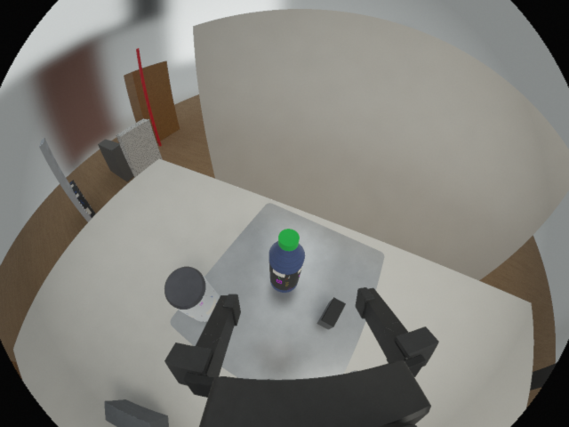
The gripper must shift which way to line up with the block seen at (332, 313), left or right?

right

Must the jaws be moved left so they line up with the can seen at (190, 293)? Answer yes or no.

yes

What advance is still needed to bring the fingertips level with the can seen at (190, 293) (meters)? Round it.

0.10 meters

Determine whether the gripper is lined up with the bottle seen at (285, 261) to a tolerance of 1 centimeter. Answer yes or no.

no

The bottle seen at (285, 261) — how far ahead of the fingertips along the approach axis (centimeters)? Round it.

14 centimeters

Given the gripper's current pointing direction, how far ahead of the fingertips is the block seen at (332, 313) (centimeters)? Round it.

15 centimeters

